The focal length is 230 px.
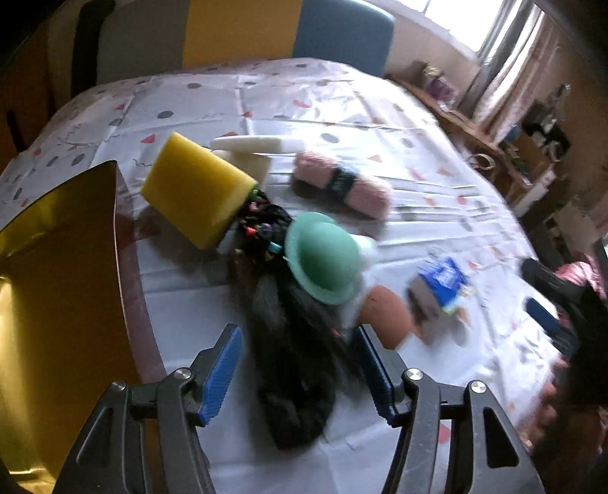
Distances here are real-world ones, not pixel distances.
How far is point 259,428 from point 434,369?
0.558ft

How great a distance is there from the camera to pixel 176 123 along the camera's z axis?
0.944 ft

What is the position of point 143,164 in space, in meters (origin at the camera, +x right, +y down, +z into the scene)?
(-0.197, -0.128, 0.230)

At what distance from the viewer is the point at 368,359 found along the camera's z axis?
0.297 feet

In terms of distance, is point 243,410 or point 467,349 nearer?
point 243,410

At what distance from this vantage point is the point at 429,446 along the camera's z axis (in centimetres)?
4.0

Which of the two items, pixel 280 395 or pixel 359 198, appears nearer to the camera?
pixel 280 395

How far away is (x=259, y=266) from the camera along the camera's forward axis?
16.6 cm

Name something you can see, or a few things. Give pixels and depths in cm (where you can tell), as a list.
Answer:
- gold tray (49,289)
- yellow sponge (194,190): 16.7 cm

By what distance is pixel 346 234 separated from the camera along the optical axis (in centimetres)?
18.3

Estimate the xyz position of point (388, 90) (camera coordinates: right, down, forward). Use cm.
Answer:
(24.2, -47.2, 46.5)

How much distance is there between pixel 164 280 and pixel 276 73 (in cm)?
60.8

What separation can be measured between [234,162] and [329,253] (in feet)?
0.443

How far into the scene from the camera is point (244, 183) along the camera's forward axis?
170mm

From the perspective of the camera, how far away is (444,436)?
15.0cm

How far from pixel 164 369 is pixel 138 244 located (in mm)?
115

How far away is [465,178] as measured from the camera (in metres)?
0.373

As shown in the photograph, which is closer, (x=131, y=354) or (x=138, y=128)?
(x=131, y=354)
